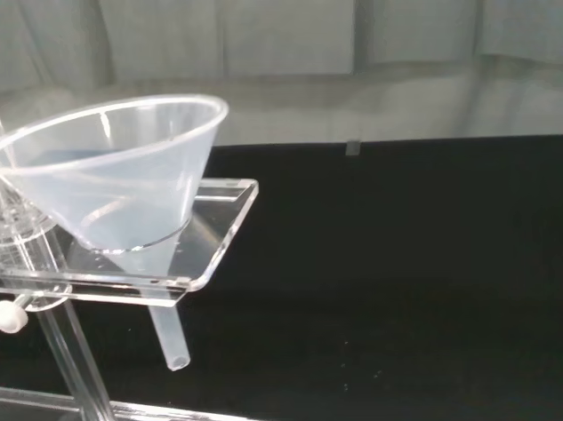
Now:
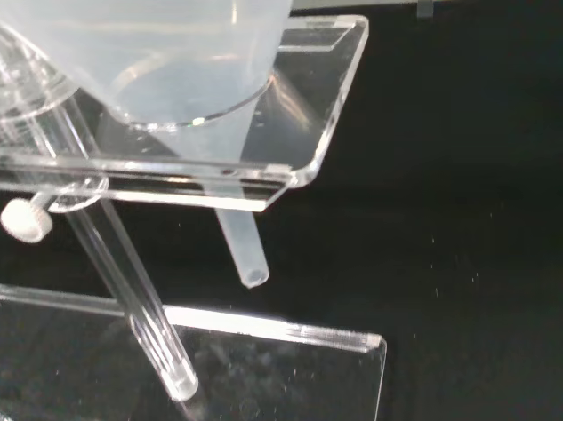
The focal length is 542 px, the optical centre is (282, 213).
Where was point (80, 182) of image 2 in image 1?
[51, 288]
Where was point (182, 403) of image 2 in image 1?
out of view
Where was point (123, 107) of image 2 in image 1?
[86, 238]
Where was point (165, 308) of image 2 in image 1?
[114, 402]
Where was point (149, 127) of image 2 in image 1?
[104, 252]
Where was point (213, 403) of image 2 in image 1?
out of view
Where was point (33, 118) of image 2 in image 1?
[22, 244]
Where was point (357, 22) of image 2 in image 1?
[251, 184]
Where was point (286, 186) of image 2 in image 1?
[186, 290]
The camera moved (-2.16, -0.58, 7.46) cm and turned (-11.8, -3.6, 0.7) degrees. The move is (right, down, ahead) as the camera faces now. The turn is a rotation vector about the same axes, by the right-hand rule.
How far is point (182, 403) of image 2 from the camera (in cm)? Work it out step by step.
Match in image 1: out of view, so can't triangulate
Estimated depth: about 27.9 cm
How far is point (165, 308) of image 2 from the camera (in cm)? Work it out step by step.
Match in image 1: (114, 402)
Lens distortion: small
With the camera's turn undone = (114, 402) rotated by (11.8, 3.6, -0.7) degrees = (159, 283)
Parallax in y = 283 - 308 = -25 px
Pixels from centre = 283 - 213 = 70 px
Depth = (focal length * move down - pixels from centre * move ahead) / parallax = (542 * (-0.58) - 70 * 7.46) / (-25) = (-314.36 - 522.2) / (-25) = -836.56 / (-25) = 33.5 cm
